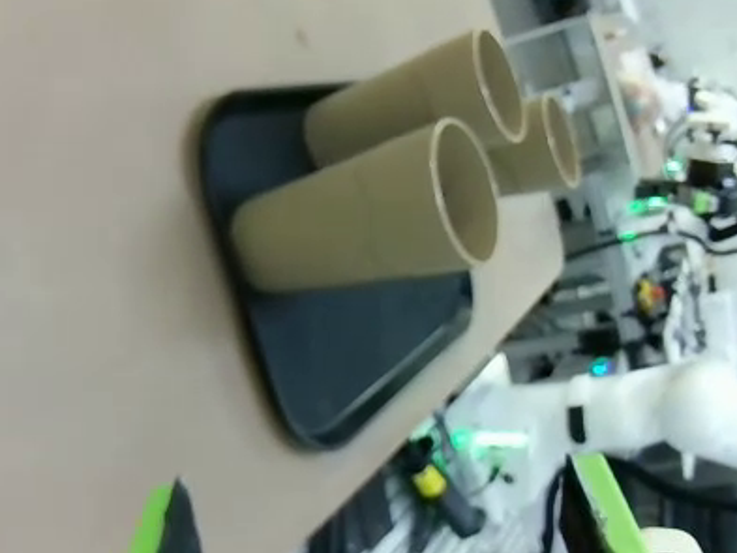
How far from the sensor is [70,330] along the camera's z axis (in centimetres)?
32.9

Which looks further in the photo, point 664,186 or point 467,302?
point 664,186

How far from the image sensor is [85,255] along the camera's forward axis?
1.133 ft

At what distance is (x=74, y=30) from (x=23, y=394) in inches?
8.30

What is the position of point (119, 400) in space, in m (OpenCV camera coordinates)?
(-0.133, 0.068, 0.348)

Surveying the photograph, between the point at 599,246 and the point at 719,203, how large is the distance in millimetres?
1466

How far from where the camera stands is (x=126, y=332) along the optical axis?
14.19 inches

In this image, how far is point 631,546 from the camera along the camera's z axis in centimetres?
9.8

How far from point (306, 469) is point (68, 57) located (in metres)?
0.313

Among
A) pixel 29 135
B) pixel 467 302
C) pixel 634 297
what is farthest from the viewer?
pixel 634 297

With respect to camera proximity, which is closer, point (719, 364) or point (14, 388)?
point (14, 388)

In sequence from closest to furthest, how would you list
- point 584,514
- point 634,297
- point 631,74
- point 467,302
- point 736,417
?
point 584,514, point 467,302, point 736,417, point 631,74, point 634,297

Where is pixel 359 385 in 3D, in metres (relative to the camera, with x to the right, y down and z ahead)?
(-0.007, 0.086, 0.538)

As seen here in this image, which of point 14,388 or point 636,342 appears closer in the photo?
point 14,388

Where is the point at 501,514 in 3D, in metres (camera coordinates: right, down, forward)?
(0.209, 0.369, 1.005)

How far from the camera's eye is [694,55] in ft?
14.067

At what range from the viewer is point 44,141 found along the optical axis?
33.2cm

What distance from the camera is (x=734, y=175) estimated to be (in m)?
0.868

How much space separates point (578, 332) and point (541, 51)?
2.028 meters

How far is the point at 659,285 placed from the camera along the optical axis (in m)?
2.389

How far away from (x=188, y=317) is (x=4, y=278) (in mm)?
124

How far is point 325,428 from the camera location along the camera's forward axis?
492mm

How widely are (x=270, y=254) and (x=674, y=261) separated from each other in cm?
248.1
